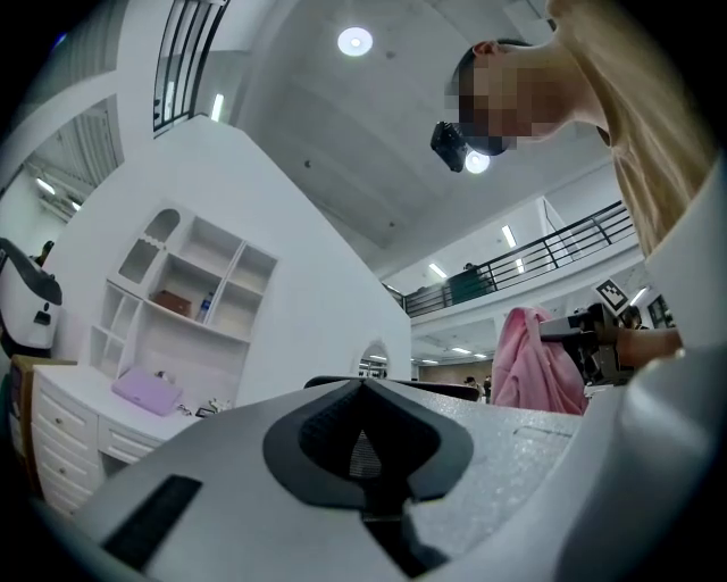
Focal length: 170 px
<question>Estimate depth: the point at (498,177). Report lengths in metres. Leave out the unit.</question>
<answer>3.379</answer>
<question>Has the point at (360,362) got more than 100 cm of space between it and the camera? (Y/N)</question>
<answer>Y.</answer>
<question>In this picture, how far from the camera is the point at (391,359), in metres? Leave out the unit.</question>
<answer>2.069</answer>
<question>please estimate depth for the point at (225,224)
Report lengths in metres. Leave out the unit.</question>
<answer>1.262</answer>
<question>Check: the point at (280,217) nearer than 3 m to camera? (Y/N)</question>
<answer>Y.</answer>
